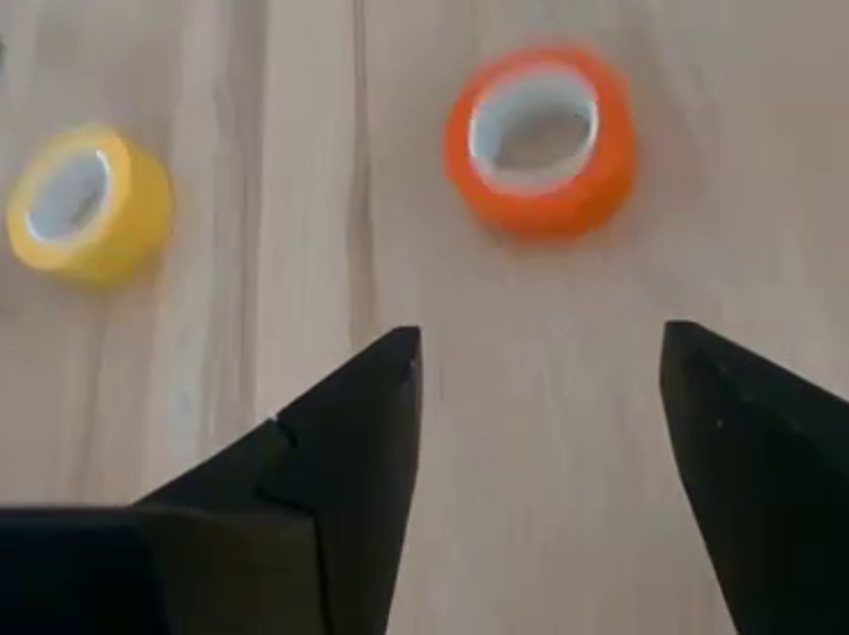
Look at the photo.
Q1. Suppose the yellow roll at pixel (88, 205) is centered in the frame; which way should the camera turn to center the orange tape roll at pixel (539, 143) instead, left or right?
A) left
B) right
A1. B)

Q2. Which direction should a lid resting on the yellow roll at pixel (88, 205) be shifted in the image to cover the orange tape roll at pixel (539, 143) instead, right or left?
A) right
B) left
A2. A)

